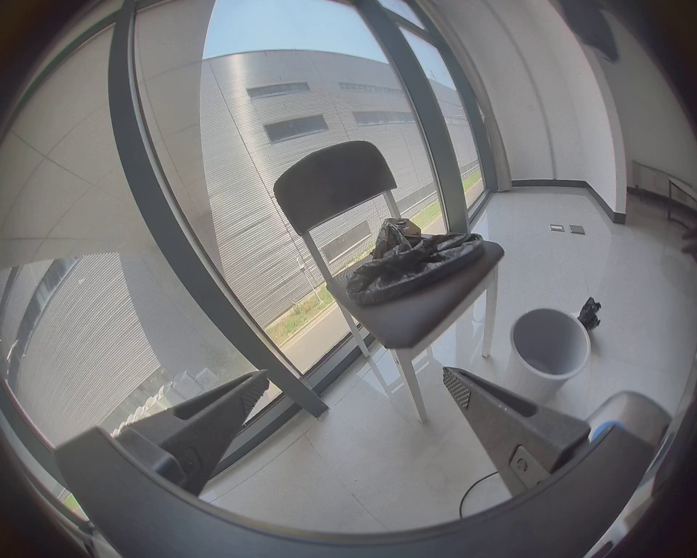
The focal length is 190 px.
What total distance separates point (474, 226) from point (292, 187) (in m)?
1.582

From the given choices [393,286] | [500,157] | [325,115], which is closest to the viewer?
[393,286]

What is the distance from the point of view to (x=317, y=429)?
0.590 meters

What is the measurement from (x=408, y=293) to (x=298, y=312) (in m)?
0.490

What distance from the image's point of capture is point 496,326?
66.1cm

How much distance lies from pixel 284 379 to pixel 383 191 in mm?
701

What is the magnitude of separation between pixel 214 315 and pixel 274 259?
0.300 metres

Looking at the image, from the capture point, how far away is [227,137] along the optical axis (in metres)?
0.465

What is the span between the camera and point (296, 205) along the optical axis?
500mm

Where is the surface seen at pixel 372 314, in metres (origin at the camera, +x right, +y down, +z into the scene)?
(0.046, 0.065, 0.365)

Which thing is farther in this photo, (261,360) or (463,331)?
(463,331)

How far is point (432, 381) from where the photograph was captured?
599 millimetres

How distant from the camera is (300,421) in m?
0.637

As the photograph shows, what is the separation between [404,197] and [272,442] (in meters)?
1.383

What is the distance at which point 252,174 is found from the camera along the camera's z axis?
54.0cm

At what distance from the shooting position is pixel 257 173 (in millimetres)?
550

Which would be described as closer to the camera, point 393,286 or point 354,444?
point 393,286

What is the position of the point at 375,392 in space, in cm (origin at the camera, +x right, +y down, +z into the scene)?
(10.2, 42.2, 65.1)

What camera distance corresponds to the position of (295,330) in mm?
736

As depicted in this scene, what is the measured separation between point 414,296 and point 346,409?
1.795 feet

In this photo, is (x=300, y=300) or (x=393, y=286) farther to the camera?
(x=300, y=300)

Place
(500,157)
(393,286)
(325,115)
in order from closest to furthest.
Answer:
(393,286), (325,115), (500,157)

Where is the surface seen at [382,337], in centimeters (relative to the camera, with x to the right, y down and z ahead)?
(5.8, 9.7, 31.4)
